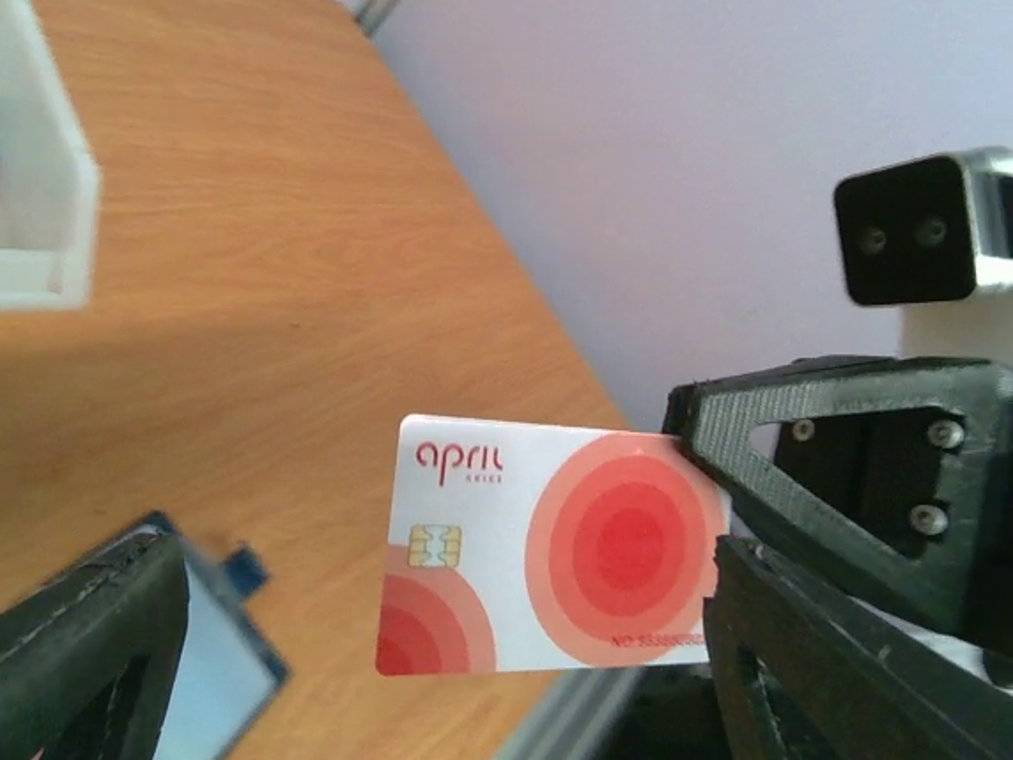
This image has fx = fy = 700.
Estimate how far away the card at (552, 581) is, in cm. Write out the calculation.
Real span: about 5.3 cm
Edges: (546, 669), (565, 427)
Span in the image = sqrt((565 - 546)^2 + (669 - 427)^2) = 243 px
Depth = focal length * real span / span in the image = 700 * 5.3 / 243 = 15.3 cm
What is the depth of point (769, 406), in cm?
16.2
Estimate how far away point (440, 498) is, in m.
0.145
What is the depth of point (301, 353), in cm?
46.1
